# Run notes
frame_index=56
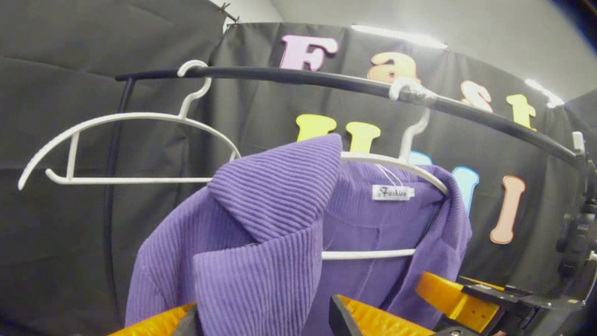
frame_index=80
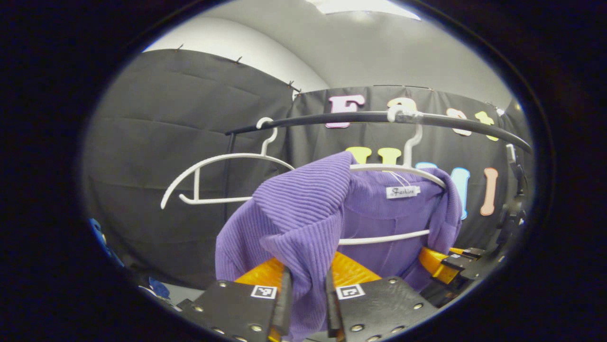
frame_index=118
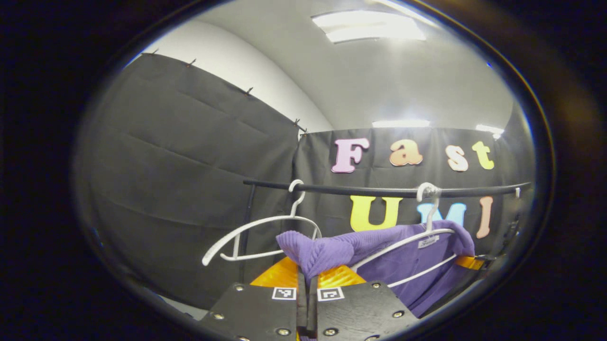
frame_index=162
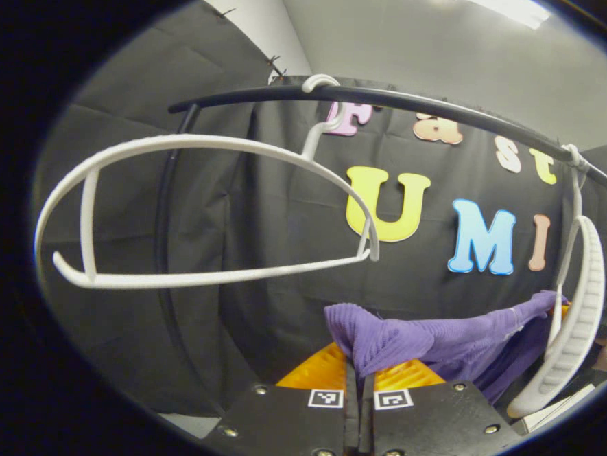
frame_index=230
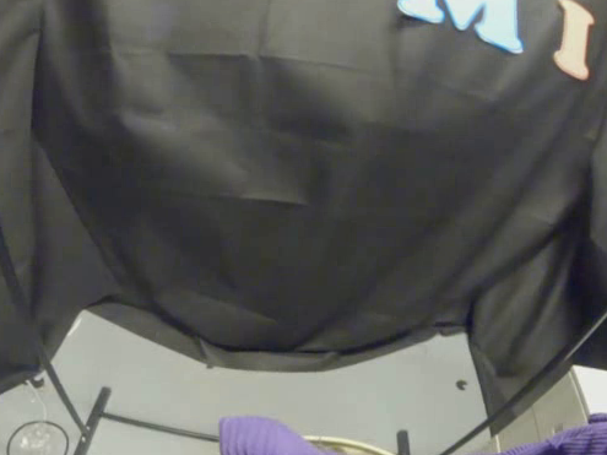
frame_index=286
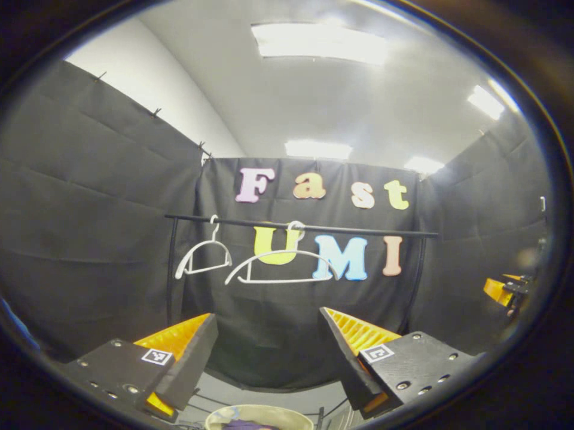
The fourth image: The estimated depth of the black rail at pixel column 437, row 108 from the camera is 13.1 cm.
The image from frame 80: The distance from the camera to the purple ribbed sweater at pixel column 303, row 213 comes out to 11.6 cm.
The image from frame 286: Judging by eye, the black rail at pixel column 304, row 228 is 56.6 cm from the camera.
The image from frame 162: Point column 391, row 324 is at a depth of 10.7 cm.
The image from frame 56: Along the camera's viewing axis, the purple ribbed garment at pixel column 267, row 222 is 14.4 cm out.
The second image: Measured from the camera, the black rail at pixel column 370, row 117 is 20.3 cm away.
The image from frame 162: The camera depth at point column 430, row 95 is 76.8 cm.
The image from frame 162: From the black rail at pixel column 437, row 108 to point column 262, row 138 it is 82.8 cm.
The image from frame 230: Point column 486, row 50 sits 81.5 cm from the camera.
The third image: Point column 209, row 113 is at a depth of 79.3 cm.
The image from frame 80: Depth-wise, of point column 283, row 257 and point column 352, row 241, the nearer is point column 283, row 257.
